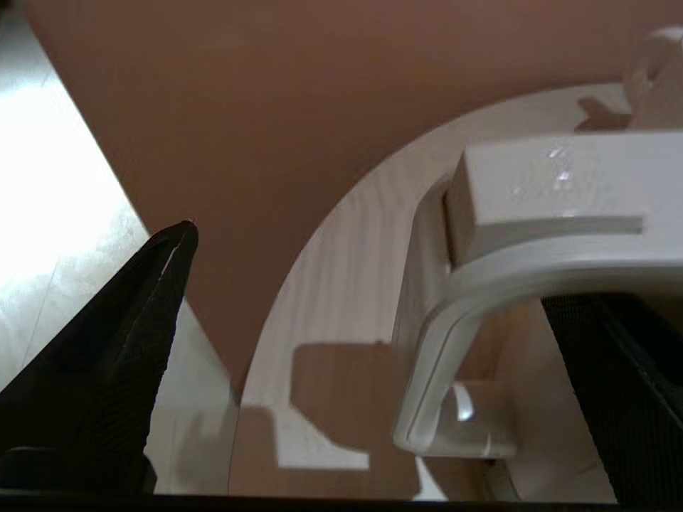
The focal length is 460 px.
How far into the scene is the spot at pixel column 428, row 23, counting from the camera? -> I'd estimate 0.371 meters.
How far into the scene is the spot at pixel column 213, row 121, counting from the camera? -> I'd estimate 0.440 meters.
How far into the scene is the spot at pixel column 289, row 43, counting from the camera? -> I'd estimate 0.379 meters.
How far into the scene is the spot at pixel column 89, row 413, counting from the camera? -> I'd estimate 0.071 meters.
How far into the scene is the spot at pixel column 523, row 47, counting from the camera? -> I'd estimate 0.391 meters.
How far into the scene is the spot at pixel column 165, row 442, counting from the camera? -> I'd estimate 0.957 meters.
